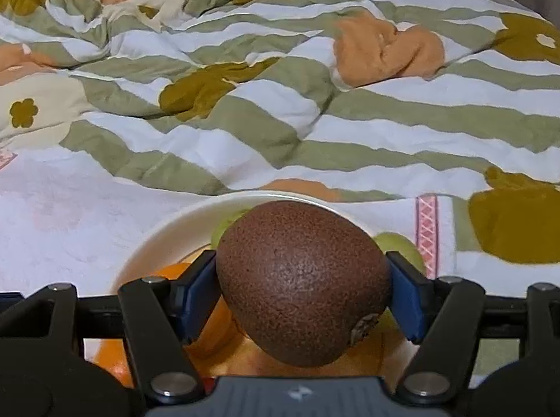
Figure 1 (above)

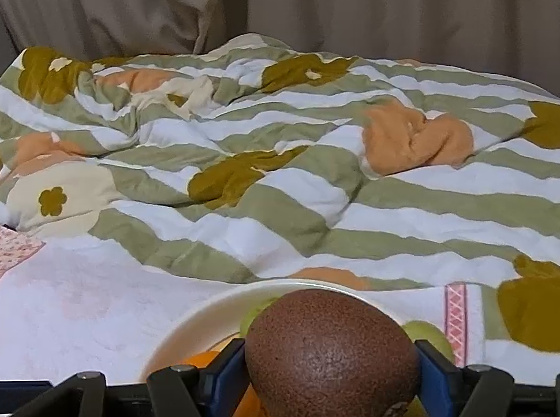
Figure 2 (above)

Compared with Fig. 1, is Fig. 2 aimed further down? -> no
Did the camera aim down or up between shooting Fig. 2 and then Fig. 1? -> down
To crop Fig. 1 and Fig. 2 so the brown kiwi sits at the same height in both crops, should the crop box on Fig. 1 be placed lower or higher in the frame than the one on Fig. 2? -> higher
